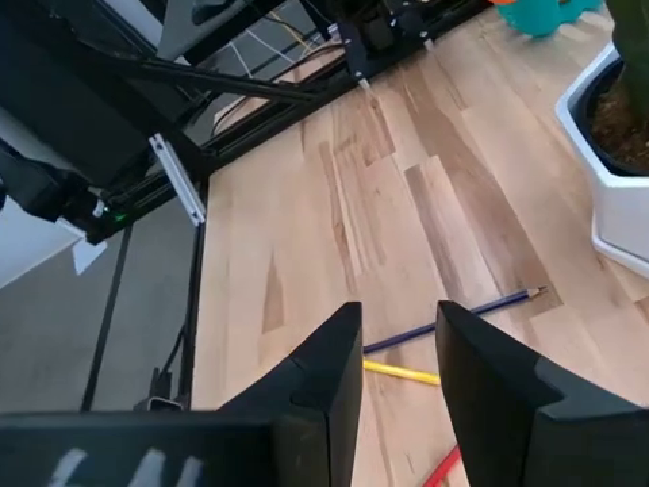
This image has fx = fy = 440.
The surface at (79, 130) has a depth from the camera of 108.9 in.
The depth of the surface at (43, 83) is 101.1 in.
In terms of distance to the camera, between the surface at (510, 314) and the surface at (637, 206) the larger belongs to the surface at (510, 314).
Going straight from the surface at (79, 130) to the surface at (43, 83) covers 11.9 in.
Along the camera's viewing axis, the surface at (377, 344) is 16.1 in out.
